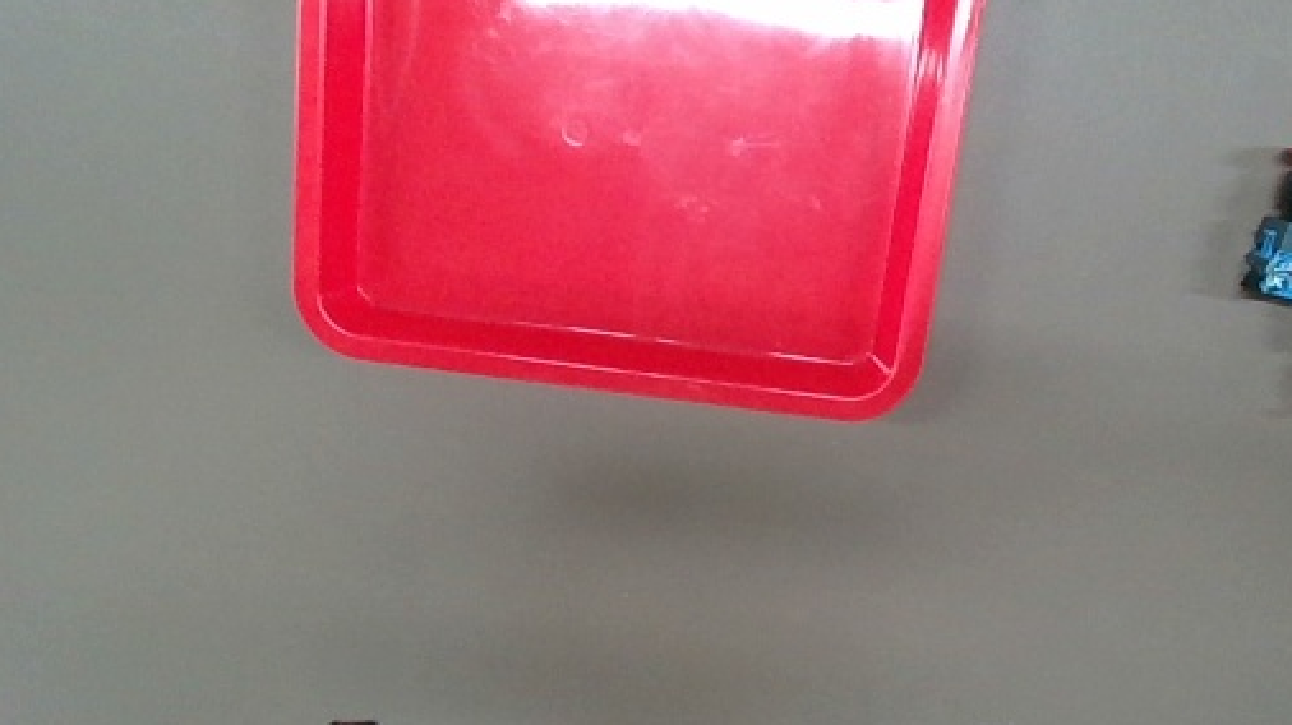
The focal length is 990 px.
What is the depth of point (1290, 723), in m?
0.601
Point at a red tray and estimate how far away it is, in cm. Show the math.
Position in the image: (631, 105)
Opposite edges: (299, 80), (953, 164)
Size in pixels = √((953 - 299)² + (164 - 80)²) = 659 px
Actual size ≈ 32.9 cm
Depth = focal length × actual size / size in pixels = 990 × 32.9 / 659 = 49.4 cm
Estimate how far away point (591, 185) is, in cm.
53.0
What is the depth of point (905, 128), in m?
0.520
